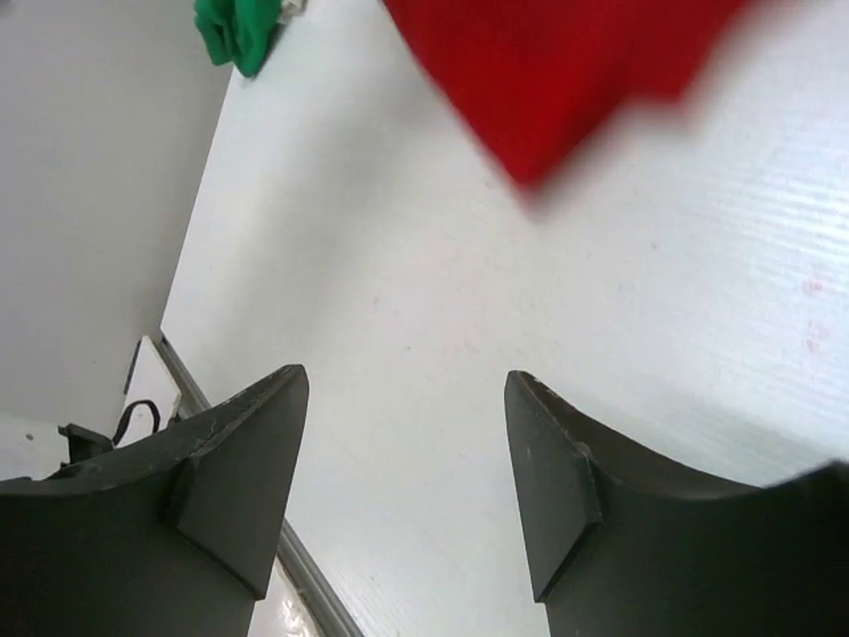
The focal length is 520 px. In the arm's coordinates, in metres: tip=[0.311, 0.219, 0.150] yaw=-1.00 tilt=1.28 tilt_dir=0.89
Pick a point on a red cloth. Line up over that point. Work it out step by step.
Red cloth: at (535, 72)
Going straight down, the gripper lands at: (624, 414)
Gap right in the picture ~ -0.031 m
Gap up in the picture ~ 0.202 m
Picture right, in the arm's axes = (cos(yaw), sin(yaw)) = (cos(-1.00), sin(-1.00)) = (0.540, -0.841)
Picture up, in the arm's axes = (-sin(yaw), cos(yaw)) = (0.841, 0.540)
Move = gap right * picture right + gap up * picture up = -0.031 * (0.540, -0.841) + 0.202 * (0.841, 0.540) = (0.153, 0.135) m
Goal = tip + move = (0.311, 0.219) + (0.153, 0.135) = (0.464, 0.354) m
Length of the move = sqrt(0.153**2 + 0.135**2) = 0.204 m
Lined up already (within 0.02 m)? 0.204 >= 0.02, so no
